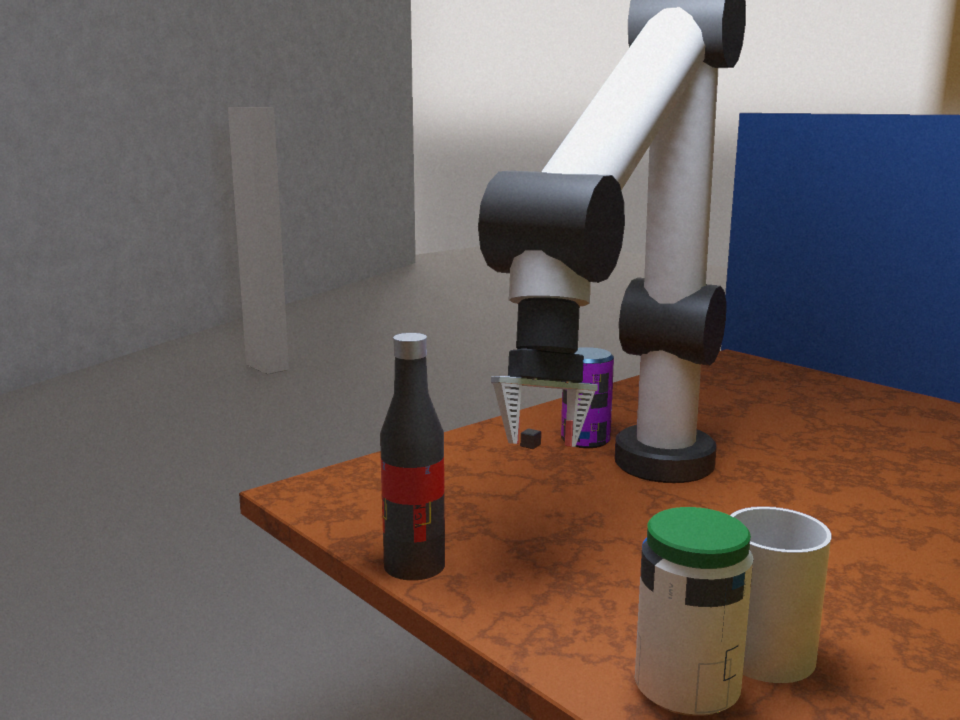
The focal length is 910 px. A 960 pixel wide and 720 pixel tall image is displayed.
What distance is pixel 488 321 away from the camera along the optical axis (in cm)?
449.1

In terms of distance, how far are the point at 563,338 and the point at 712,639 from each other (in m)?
0.28

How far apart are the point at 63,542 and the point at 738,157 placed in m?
1.80

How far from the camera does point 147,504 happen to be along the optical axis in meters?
2.44

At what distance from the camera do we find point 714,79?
3.216 ft

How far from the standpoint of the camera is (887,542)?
0.94 meters

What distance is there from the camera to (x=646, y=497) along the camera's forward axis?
1.04m

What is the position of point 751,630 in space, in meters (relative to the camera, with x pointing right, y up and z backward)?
(0.211, -0.211, -0.706)

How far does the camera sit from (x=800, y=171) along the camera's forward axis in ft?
4.93

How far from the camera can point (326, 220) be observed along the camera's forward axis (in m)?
5.12

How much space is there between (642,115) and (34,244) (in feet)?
10.31

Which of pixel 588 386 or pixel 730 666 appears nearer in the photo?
pixel 730 666

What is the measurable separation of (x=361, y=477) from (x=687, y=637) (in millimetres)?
538

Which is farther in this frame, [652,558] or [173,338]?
[173,338]

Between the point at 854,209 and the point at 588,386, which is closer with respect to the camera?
the point at 588,386

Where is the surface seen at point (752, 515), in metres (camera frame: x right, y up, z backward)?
(0.226, -0.129, -0.751)

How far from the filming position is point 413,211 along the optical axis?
6026 millimetres

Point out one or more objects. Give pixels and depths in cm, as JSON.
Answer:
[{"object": "bottle", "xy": [412, 469], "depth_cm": 82.9}, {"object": "jar", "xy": [693, 610], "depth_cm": 64.1}]
